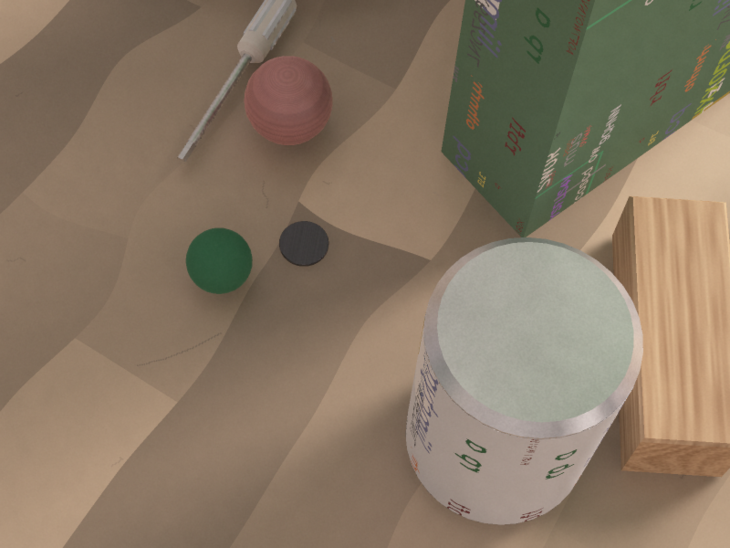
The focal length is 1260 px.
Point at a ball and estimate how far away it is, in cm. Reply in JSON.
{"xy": [288, 100], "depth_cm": 54.7}
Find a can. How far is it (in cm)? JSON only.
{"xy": [518, 377], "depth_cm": 41.2}
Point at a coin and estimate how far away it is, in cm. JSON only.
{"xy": [304, 243], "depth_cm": 55.4}
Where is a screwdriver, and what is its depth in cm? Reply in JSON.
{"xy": [250, 52], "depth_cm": 58.8}
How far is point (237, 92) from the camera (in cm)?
59.2
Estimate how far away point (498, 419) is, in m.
0.407
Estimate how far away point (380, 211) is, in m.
0.565
